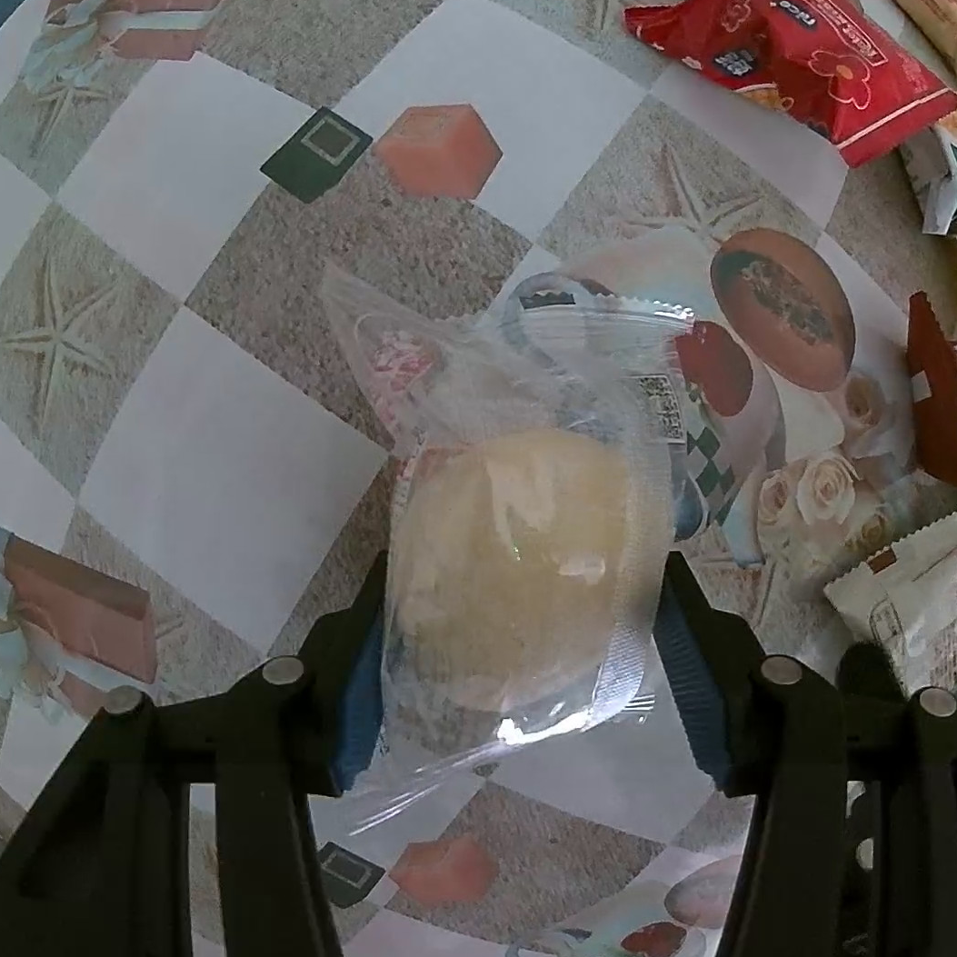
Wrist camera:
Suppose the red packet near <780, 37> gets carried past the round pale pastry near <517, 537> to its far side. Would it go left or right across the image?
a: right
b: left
b
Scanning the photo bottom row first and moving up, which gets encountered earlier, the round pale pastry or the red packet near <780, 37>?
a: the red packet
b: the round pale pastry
b
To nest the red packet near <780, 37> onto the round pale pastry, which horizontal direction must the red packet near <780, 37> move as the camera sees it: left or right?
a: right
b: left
b
